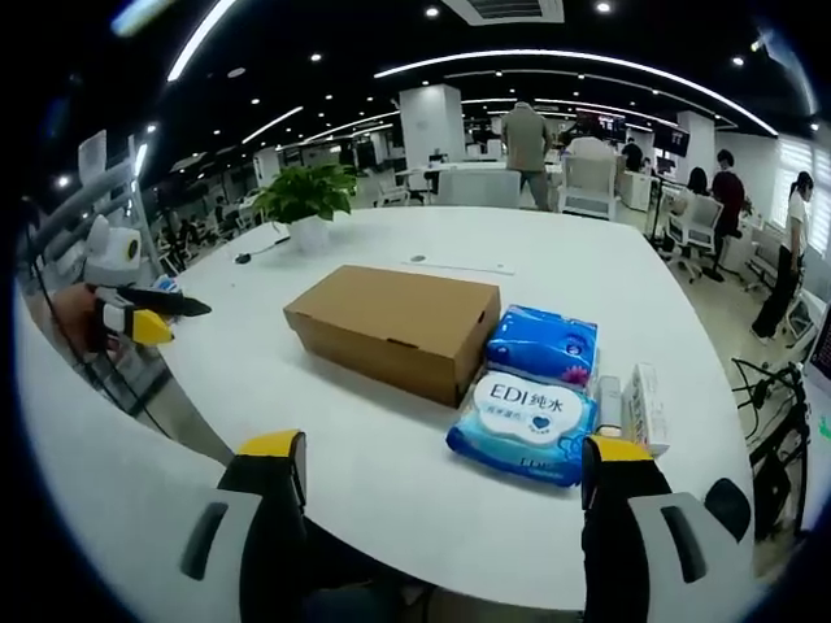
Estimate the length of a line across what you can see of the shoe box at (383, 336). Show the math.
True size ≈ 16.7 cm
Opposite edges: (369, 376), (406, 272)
Size in pixels = √((406 - 369)² + (376 - 272)²) = 110 px
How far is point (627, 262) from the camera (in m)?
0.602
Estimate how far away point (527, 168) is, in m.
2.388
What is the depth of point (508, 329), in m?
0.345
